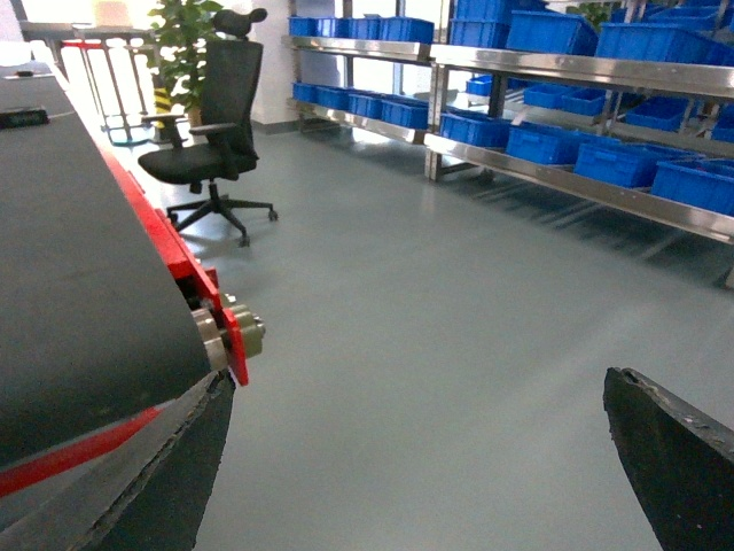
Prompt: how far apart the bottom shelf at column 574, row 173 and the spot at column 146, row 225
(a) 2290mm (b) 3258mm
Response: (a) 2290mm

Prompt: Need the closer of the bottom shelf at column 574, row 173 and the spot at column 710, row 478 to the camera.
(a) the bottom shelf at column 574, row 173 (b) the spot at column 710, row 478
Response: (b) the spot at column 710, row 478

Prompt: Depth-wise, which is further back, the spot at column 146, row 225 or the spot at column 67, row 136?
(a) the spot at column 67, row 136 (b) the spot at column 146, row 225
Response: (a) the spot at column 67, row 136

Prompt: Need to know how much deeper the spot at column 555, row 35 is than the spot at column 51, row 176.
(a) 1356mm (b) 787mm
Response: (a) 1356mm

